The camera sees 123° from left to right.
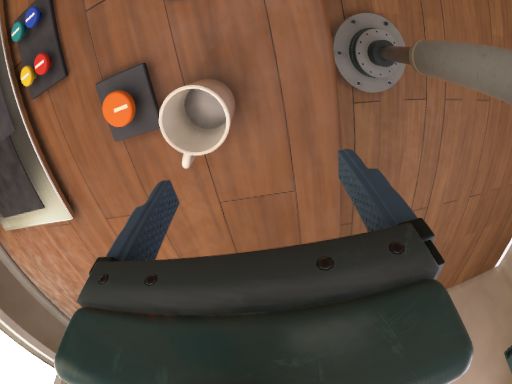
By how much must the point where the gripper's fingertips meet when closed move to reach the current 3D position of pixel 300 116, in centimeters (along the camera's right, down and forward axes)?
(7.0, -10.7, 19.6)

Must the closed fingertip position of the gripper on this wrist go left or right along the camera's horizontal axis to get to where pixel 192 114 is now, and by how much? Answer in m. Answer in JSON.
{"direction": "left", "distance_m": 0.095}

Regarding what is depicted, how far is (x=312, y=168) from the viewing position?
0.396 metres

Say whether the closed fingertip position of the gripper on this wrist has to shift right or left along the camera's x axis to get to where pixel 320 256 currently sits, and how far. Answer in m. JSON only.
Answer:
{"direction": "right", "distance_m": 0.019}

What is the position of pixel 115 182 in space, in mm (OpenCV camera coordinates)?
(-278, -19, 414)

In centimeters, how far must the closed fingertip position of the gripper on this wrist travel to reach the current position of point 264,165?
24.5

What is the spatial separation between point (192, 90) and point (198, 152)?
113 millimetres

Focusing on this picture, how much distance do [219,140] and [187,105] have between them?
0.356 feet

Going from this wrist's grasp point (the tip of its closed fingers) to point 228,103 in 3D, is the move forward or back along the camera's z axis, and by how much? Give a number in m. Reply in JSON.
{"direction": "forward", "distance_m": 0.117}

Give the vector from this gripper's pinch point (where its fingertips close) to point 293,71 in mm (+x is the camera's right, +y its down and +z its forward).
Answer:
(56, -165, 159)

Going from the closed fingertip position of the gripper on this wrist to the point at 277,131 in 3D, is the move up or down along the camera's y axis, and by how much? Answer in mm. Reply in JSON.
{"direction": "up", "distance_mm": 85}

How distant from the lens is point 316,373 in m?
0.034

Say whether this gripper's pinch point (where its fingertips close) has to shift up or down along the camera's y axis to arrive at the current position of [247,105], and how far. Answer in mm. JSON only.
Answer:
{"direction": "up", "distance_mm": 121}

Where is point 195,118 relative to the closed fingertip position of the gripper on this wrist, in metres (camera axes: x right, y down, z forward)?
(-0.091, -0.104, 0.193)

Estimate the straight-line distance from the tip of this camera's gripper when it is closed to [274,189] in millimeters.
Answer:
270

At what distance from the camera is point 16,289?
1195mm

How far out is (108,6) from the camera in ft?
0.789

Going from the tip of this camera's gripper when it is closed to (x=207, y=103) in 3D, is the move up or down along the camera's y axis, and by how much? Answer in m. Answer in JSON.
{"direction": "up", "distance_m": 0.123}

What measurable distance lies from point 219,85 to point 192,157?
110 millimetres

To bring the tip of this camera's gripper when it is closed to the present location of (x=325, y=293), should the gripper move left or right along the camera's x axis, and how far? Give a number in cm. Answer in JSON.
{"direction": "right", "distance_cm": 1.8}
